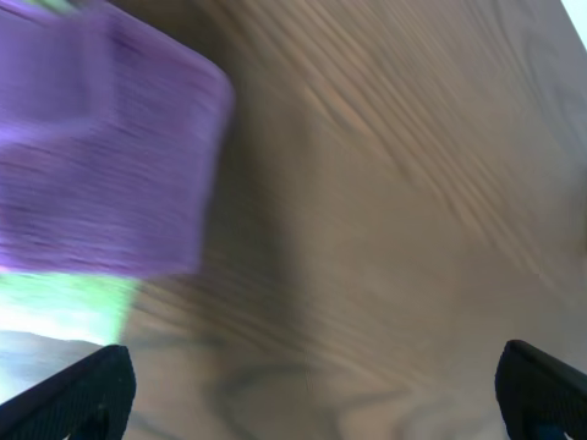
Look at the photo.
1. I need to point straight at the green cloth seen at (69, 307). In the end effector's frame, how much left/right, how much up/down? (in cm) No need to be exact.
left by 11 / down by 5
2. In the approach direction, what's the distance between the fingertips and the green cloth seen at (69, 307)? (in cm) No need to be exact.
8
